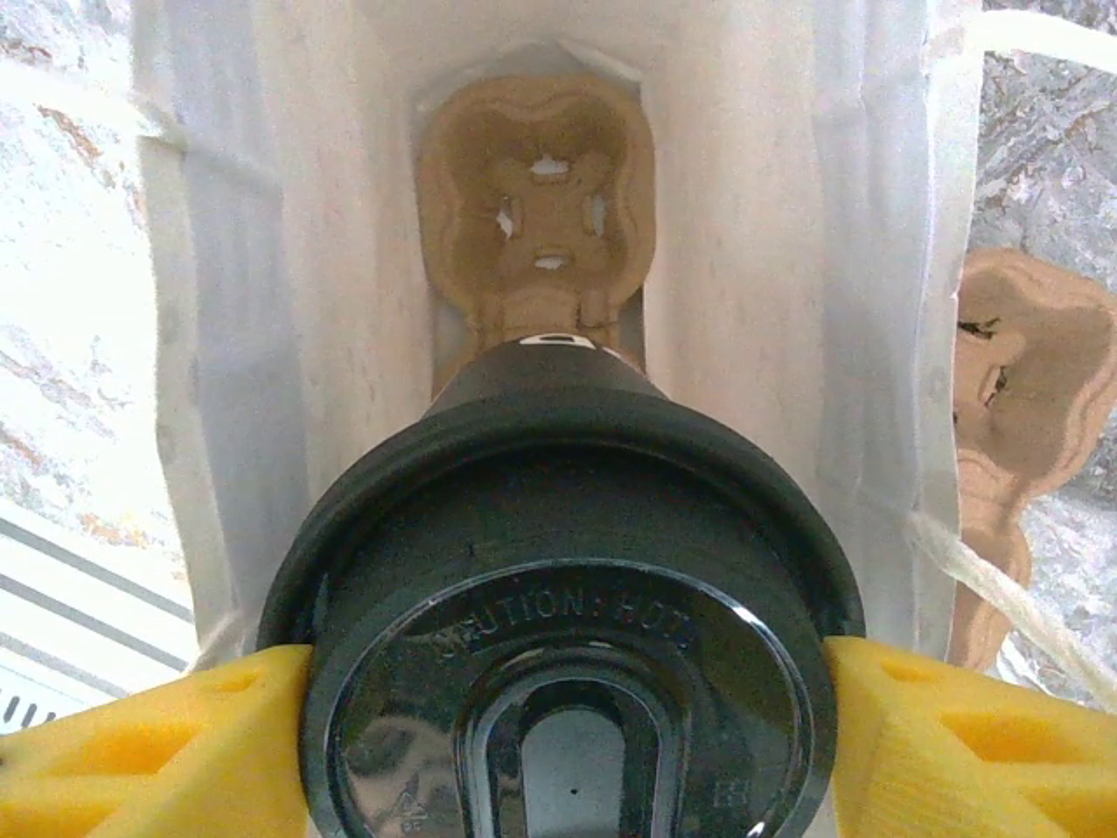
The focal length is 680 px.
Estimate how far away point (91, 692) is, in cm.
38.4
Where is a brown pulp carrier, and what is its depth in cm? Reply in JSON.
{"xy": [533, 192], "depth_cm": 32.3}
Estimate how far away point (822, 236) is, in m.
0.145
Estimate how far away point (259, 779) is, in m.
0.074
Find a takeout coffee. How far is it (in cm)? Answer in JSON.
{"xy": [564, 526], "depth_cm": 7.5}
